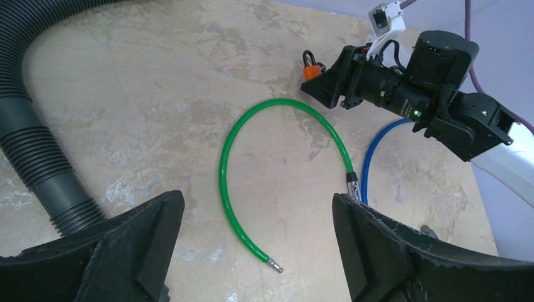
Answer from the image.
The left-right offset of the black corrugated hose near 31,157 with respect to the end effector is 247 mm to the left.
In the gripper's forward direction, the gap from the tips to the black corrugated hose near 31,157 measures 107 mm.
